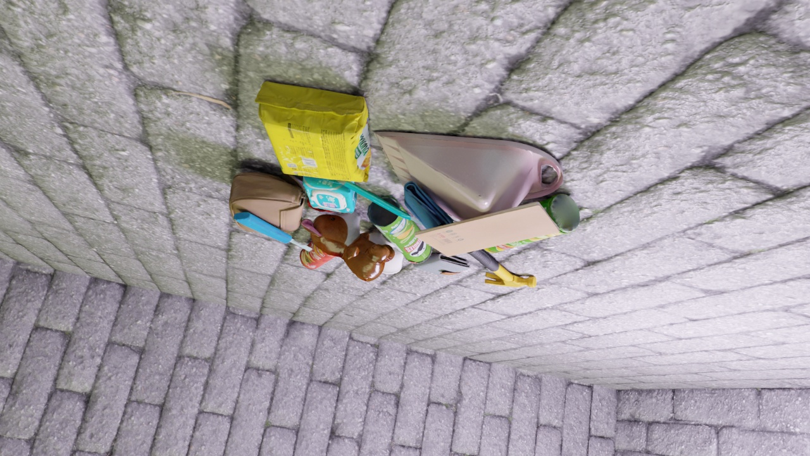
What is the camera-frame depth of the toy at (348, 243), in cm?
127.0
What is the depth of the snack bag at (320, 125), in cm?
91.1
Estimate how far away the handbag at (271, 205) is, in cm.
118.5
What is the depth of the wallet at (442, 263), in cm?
152.2
